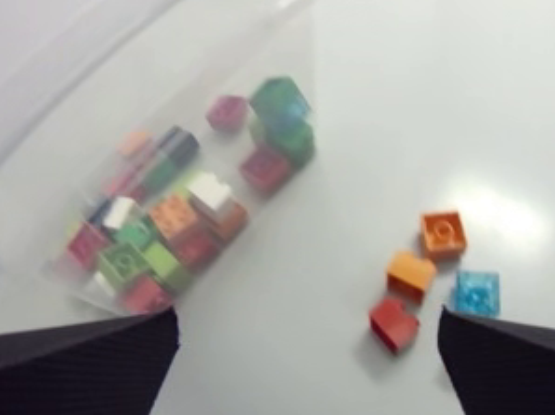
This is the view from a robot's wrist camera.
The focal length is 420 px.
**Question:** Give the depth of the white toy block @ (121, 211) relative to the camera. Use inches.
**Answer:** 8.9

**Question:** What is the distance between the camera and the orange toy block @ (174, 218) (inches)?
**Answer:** 10.8

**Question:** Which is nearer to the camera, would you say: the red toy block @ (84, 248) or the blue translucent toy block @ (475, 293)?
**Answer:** red toy block

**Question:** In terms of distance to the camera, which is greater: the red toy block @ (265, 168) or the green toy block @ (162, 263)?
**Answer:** red toy block

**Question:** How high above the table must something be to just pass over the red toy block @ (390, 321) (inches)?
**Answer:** 1.2

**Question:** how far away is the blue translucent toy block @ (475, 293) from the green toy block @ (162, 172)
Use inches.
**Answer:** 8.8

